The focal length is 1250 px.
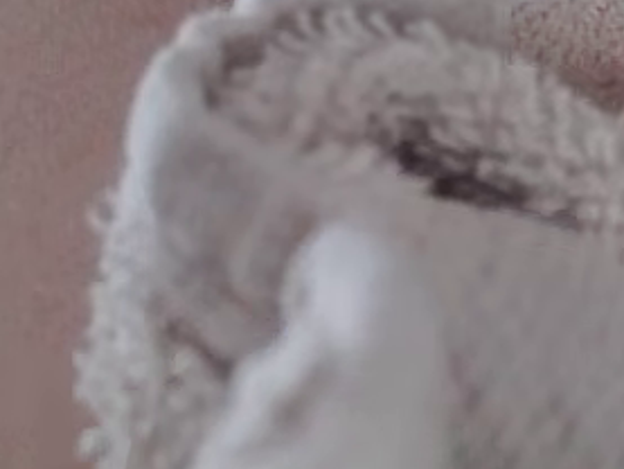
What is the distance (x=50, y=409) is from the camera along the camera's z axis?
0.353 meters

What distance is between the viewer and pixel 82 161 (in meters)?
0.321

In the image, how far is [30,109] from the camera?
340 millimetres

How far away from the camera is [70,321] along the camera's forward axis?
0.336m

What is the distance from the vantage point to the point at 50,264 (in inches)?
13.40

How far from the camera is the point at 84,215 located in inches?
12.71

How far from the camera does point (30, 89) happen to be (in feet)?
1.111

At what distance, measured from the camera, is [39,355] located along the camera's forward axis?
354mm
